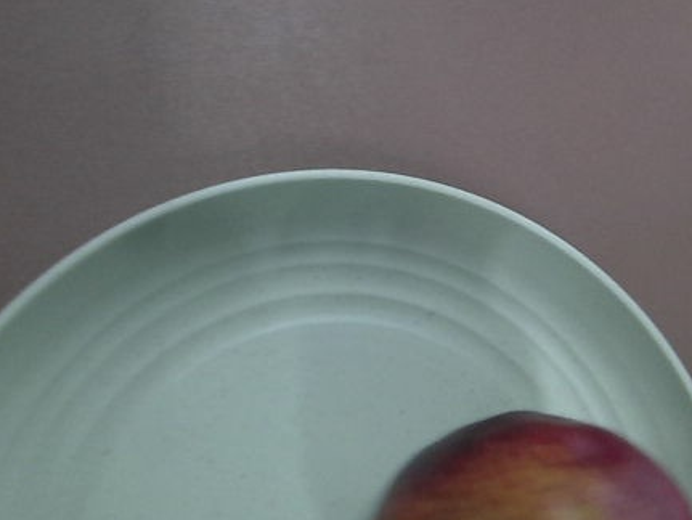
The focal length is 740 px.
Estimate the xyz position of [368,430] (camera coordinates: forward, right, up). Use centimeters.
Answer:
(22.0, 0.7, -5.1)

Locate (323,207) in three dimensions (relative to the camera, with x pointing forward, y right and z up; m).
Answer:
(0.210, -0.006, 0.015)

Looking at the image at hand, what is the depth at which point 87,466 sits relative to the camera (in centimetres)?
20.2

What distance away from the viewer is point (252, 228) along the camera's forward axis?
0.682 feet

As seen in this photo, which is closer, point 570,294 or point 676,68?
point 570,294

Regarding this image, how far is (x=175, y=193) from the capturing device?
22.8 cm

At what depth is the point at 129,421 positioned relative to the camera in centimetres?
20.6

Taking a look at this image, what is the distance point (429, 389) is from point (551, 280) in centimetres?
4.9

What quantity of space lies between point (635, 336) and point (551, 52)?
10.6 centimetres

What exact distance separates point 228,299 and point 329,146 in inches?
2.40

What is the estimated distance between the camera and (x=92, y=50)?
231 mm

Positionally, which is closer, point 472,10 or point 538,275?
point 538,275

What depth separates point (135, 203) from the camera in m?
0.23

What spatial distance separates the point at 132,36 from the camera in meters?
0.23

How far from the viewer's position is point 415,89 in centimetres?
24.7

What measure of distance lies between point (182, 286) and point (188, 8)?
9.2 cm

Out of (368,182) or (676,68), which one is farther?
(676,68)

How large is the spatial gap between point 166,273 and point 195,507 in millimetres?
65

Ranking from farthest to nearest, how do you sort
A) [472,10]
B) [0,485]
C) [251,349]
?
[472,10] → [251,349] → [0,485]

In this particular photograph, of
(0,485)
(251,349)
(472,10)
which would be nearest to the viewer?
(0,485)

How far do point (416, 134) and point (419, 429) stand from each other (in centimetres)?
9.5

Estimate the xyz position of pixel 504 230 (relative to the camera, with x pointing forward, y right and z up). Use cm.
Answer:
(21.5, 4.7, 0.9)

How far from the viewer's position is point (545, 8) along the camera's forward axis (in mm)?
260
